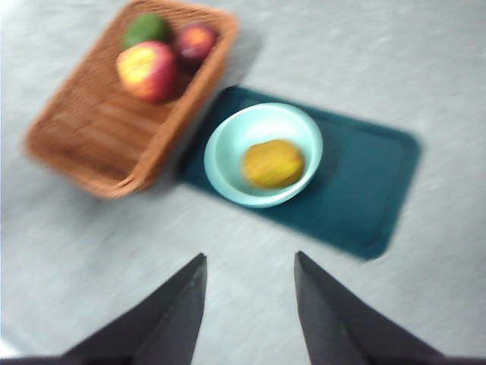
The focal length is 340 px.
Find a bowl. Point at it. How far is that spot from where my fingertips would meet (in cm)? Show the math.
Where the fingertips would meet: at (251, 263), depth ≈ 12.3 cm
Bowl: at (258, 125), depth ≈ 40.9 cm
Ahead = object depth − fingertip depth = 40.9 − 12.3 = 28.6 cm
Right of the fingertips ≈ 1.0 cm
Down from the fingertips ≈ -9.7 cm
Distance = √(ahead² + right² + down²) = √(28.6² + 1.0² + (-9.7)²) = 30.2 cm
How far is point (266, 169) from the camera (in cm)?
36.2
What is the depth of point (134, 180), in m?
0.378
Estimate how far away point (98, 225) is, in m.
0.435
